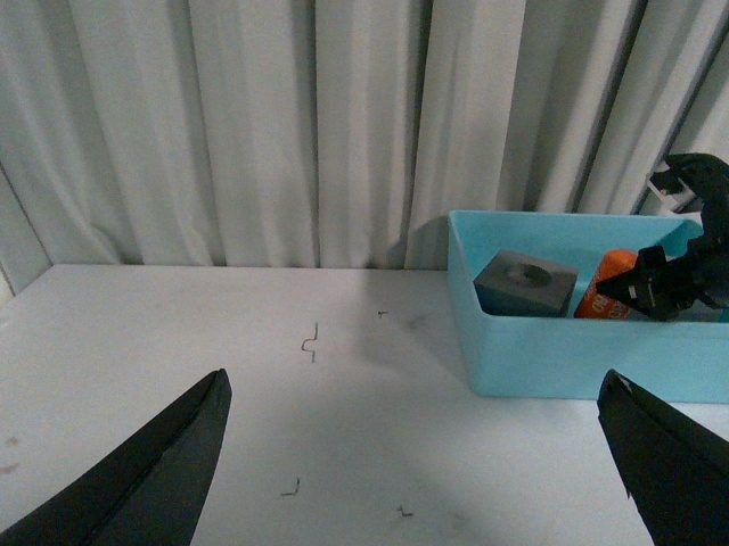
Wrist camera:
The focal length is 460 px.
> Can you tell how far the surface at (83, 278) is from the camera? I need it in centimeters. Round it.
~63 cm
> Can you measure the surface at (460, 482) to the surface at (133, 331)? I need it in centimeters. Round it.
~40 cm
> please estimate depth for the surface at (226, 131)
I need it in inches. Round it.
~21 in
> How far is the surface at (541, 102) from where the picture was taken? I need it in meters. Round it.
~0.54 m
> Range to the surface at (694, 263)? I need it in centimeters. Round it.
~36 cm
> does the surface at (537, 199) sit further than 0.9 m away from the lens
nope
